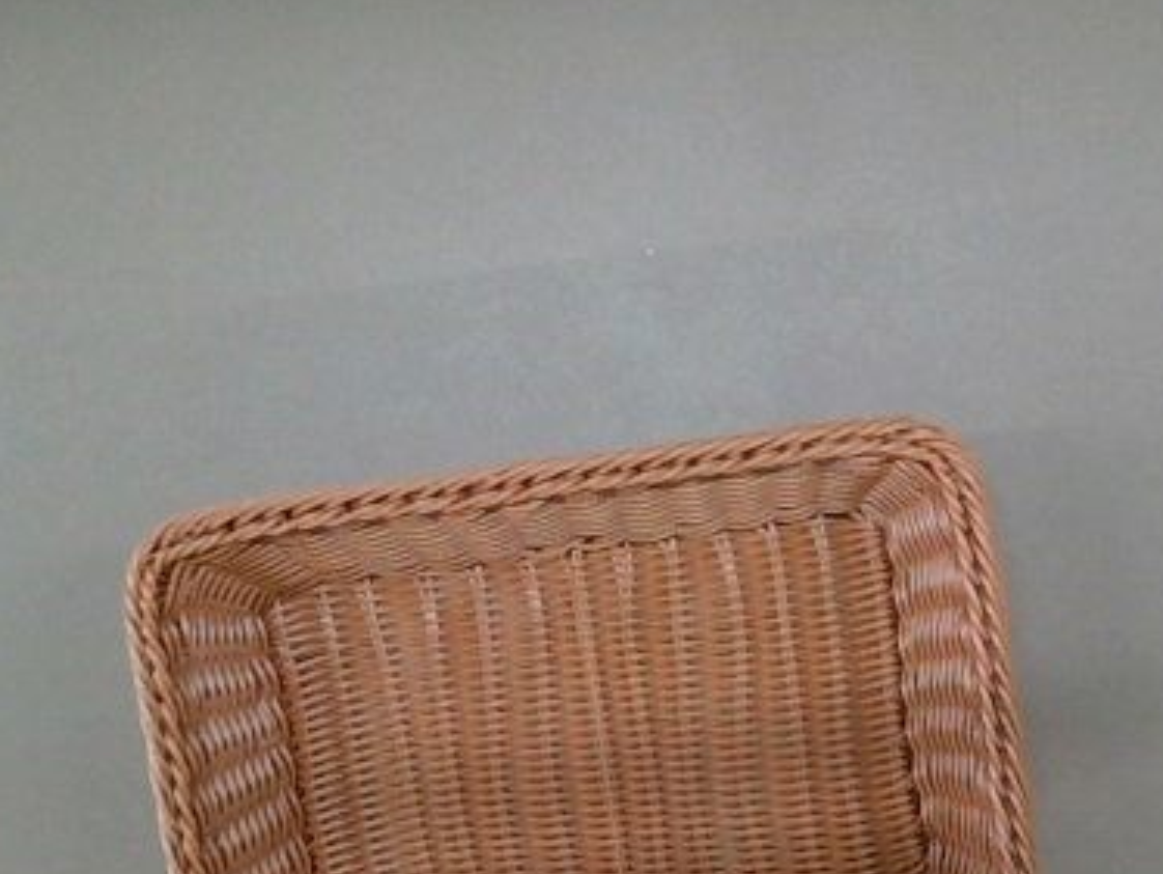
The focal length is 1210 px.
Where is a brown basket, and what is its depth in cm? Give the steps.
Position in the image: (589, 474)
Edges: (161, 815), (1015, 705)
Size in pixels = √((1015 - 161)² + (815 - 705)²) = 861 px
Real size ≈ 33.9 cm
Depth = focal length × real size / size in pixels = 1210 × 33.9 / 861 = 47.6 cm
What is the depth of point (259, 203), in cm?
52.1
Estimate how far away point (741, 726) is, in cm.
53.1
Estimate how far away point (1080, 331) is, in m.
0.529
